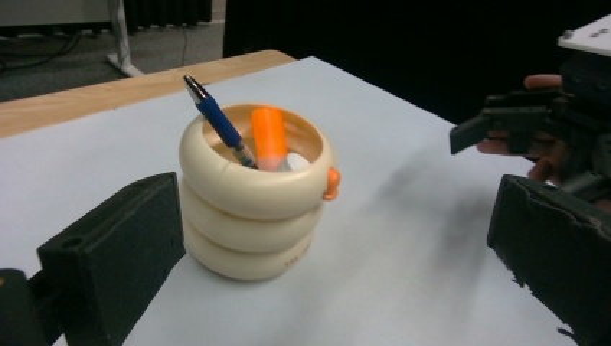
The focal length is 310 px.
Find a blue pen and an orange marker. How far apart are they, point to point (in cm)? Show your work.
Blue pen: pixel (216, 120), depth ~ 19.6 cm
Orange marker: pixel (267, 133), depth ~ 20.6 cm
Difference across the image ~ 3.1 cm
Depth difference = 20.6 - 19.6 = 1.0 cm
Total distance = sqrt(difference across the image**2 + depth difference**2) = sqrt(3.1**2 + 1.0**2) = 3.3 cm
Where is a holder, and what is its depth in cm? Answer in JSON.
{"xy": [252, 209], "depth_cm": 17.4}
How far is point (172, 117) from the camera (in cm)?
36.5
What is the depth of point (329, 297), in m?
0.23
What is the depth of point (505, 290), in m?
0.28
